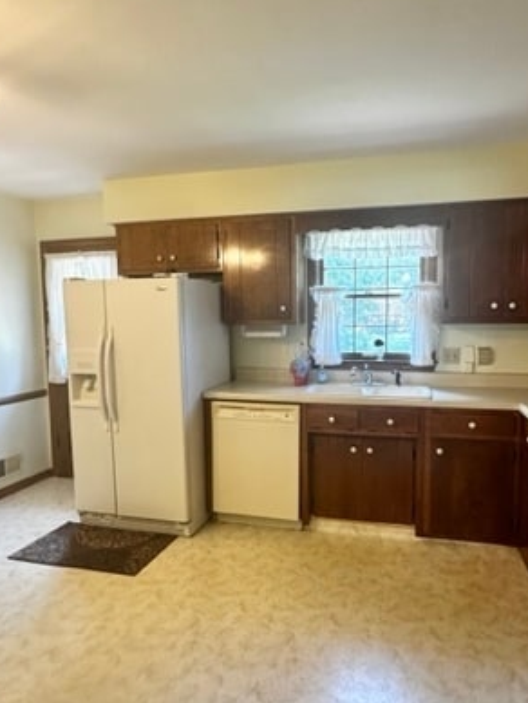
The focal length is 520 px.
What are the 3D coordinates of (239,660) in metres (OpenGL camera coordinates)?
(-0.10, -1.33, -2.23)

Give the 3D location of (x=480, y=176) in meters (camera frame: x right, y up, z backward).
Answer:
(1.41, 1.13, -3.31)

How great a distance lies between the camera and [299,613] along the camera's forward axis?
2558 millimetres

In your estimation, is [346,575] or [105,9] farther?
[346,575]

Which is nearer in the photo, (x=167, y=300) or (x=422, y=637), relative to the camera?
(x=422, y=637)

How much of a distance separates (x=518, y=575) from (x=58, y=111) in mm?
3491

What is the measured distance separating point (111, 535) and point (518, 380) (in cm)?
296

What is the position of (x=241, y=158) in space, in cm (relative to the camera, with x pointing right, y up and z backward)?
(-14, 131, -356)

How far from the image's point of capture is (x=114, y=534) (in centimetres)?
356

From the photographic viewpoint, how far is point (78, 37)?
2008 millimetres

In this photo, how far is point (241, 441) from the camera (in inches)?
140

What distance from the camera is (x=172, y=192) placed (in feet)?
13.1

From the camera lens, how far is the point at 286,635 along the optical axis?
2.39m

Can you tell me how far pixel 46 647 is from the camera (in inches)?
93.7

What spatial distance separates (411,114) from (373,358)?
166cm

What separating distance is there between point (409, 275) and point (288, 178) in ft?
3.62

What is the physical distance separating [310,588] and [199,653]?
2.38 ft

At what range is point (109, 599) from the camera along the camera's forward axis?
9.02 ft

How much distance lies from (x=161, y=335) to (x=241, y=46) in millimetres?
1815

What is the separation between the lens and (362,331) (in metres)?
3.80

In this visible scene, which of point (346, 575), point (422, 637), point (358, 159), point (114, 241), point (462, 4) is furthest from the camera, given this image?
point (114, 241)

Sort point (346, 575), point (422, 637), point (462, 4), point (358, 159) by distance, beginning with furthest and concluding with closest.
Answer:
point (358, 159)
point (346, 575)
point (422, 637)
point (462, 4)

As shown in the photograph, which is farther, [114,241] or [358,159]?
[114,241]
